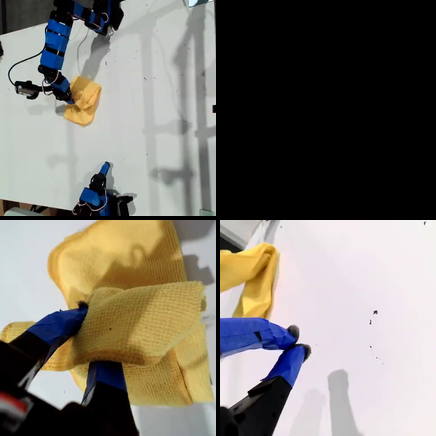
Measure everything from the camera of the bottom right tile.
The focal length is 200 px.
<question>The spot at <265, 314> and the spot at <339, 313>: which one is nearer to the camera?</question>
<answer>The spot at <339, 313>.</answer>
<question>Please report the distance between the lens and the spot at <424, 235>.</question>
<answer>14.3 cm.</answer>
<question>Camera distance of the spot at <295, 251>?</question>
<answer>30.6 cm.</answer>
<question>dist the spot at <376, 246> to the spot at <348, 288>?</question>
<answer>4.1 cm.</answer>
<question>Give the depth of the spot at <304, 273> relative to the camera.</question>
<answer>26.0 cm.</answer>
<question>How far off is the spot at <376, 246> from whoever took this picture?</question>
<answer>17.4 cm.</answer>
